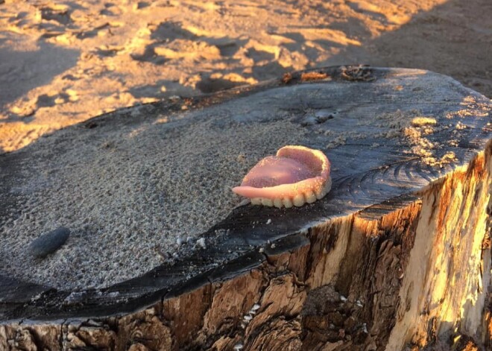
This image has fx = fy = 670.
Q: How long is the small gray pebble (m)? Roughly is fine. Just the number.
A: 0.03
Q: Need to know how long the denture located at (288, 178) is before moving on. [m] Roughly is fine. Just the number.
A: 0.06
